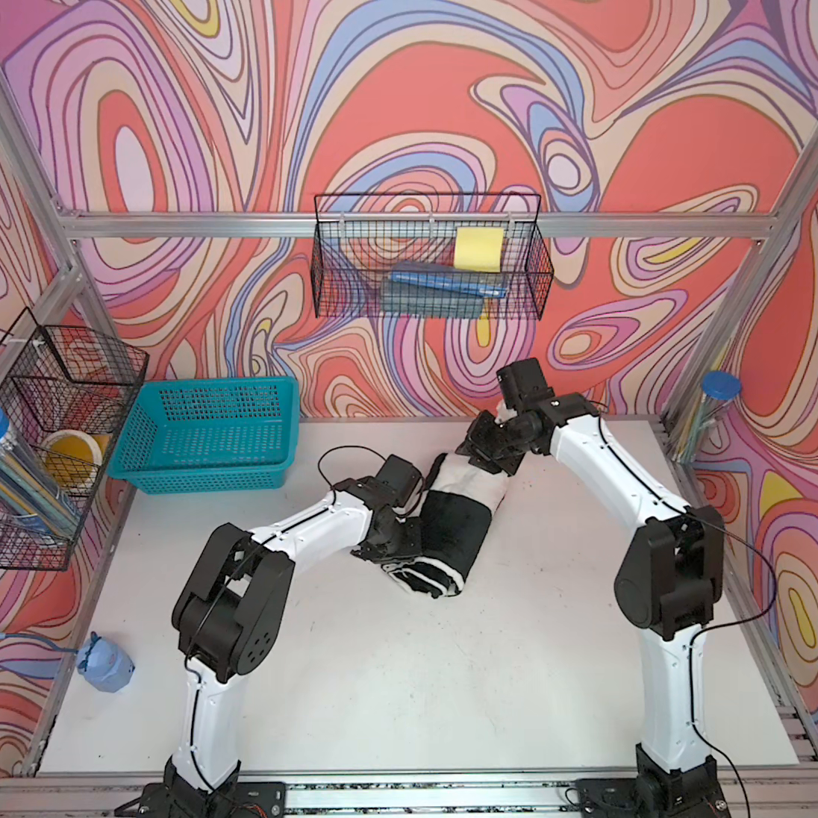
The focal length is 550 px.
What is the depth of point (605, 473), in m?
0.625
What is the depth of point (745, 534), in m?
1.020
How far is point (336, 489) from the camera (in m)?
0.707
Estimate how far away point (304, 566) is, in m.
0.586
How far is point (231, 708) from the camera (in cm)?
59.8
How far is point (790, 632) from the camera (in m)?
0.919
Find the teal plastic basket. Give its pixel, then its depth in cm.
(239, 440), 119.4 cm
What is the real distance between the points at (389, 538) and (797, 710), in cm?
70.9
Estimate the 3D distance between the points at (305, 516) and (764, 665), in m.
0.813
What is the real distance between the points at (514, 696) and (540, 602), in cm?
17.5
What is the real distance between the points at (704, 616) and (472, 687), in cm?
38.8
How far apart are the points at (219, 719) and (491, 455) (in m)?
0.531
